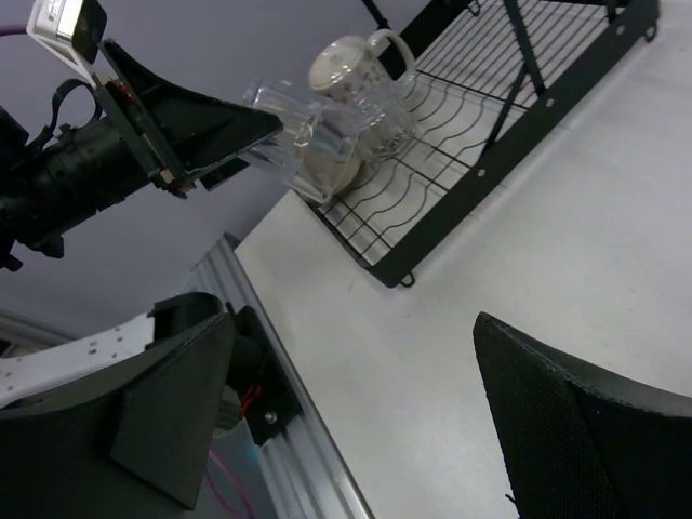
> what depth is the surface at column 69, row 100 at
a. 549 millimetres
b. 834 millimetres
a
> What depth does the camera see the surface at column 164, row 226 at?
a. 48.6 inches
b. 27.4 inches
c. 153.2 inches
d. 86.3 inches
b
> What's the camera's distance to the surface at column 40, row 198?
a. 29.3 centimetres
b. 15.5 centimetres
a
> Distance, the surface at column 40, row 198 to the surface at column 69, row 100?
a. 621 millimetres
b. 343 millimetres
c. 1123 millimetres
b
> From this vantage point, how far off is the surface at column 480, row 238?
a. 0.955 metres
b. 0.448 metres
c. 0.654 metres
b
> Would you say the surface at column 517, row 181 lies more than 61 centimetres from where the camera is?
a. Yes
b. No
b
